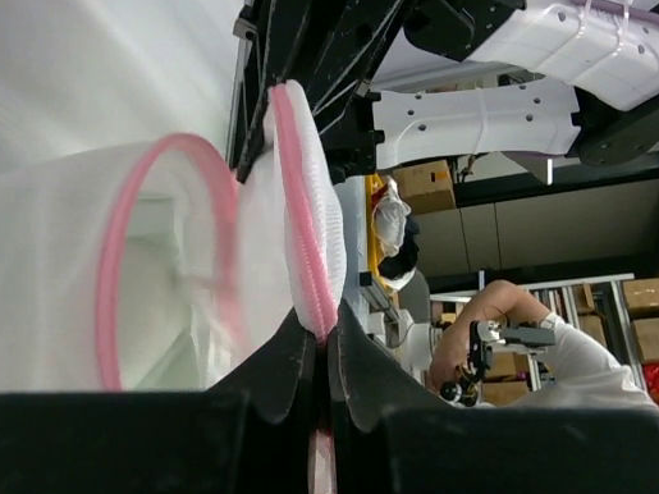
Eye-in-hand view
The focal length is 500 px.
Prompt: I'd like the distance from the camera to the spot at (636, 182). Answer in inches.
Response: around 164.3 in

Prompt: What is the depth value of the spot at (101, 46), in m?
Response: around 0.350 m

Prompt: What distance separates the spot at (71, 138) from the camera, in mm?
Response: around 310 mm

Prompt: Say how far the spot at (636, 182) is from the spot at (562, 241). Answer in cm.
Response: around 74.5 cm

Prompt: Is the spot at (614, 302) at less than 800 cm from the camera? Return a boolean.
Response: true

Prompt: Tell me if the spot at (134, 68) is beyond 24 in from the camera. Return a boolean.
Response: false

